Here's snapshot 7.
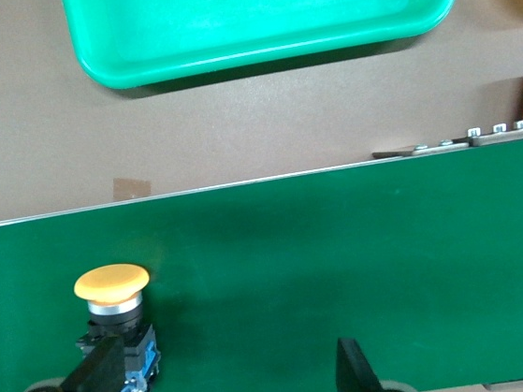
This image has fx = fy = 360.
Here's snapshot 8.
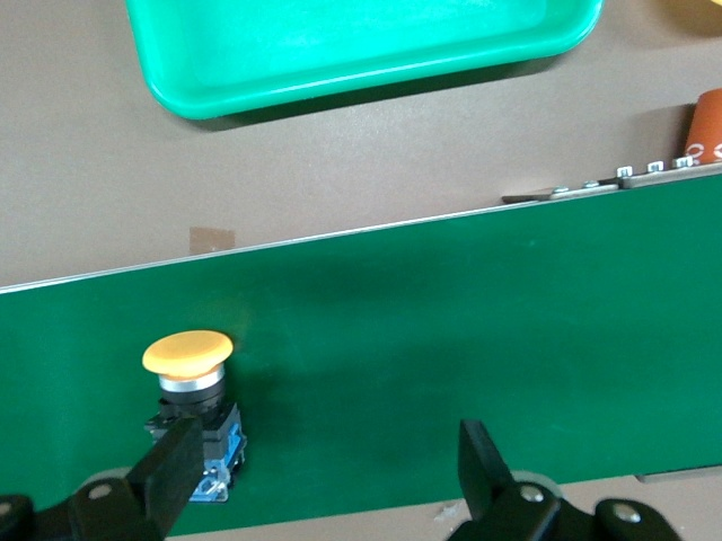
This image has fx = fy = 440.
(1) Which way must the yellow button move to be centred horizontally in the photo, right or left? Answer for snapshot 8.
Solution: right
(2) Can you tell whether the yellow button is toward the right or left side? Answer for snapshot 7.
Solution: left
